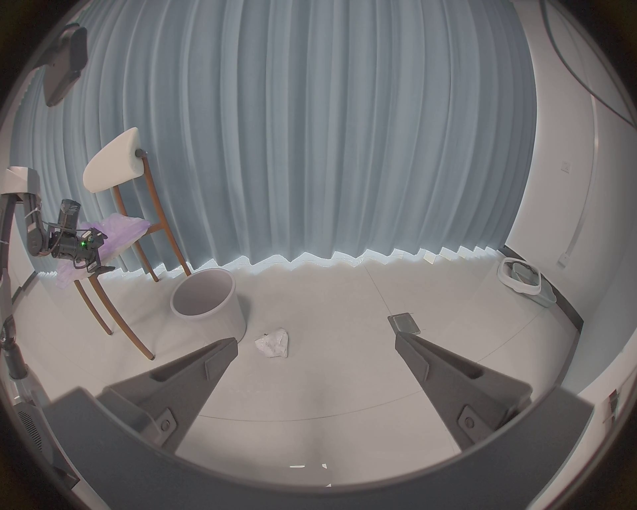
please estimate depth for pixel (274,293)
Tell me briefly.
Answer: 31.7in.
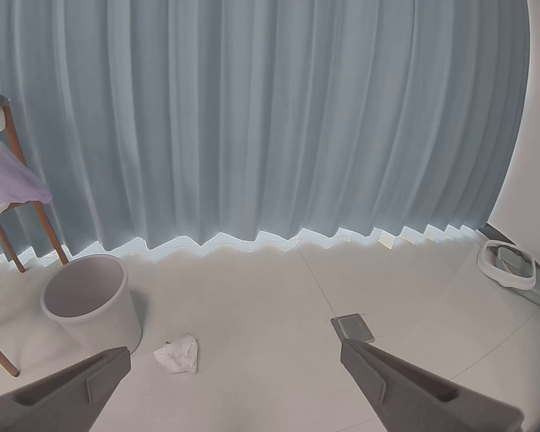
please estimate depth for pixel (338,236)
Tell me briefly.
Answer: 44.8in.
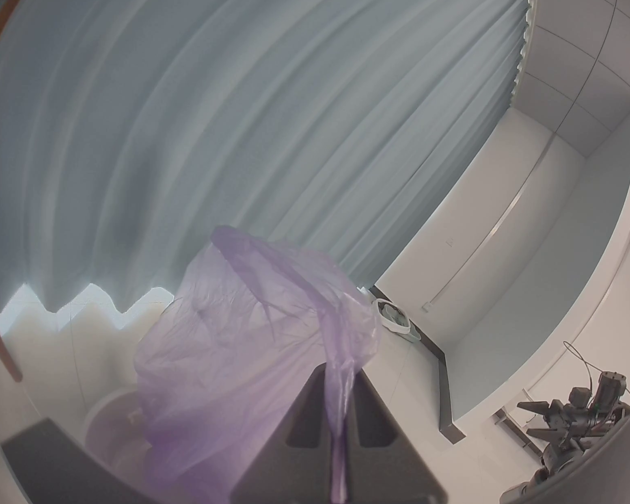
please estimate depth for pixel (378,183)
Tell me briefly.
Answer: 37.6in.
